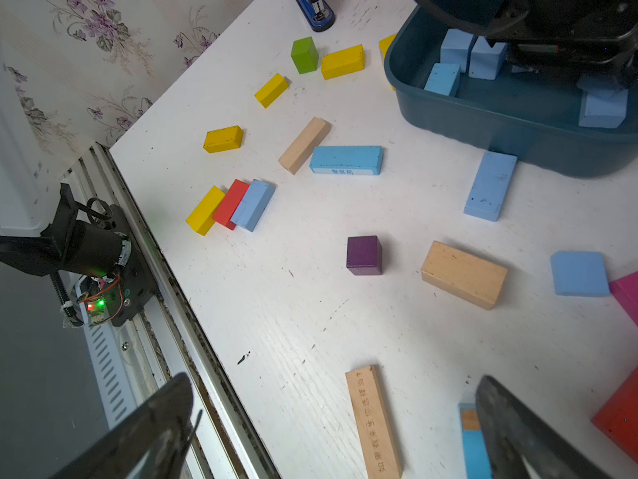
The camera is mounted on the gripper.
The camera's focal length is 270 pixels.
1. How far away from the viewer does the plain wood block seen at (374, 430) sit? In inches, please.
8.4 inches or so.
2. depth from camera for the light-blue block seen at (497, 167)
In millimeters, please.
Roughly 257 millimeters from the viewpoint.
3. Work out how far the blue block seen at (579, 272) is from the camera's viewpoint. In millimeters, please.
208 millimeters or so.
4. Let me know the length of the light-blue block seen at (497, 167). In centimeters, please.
Looks like 6.3 centimeters.
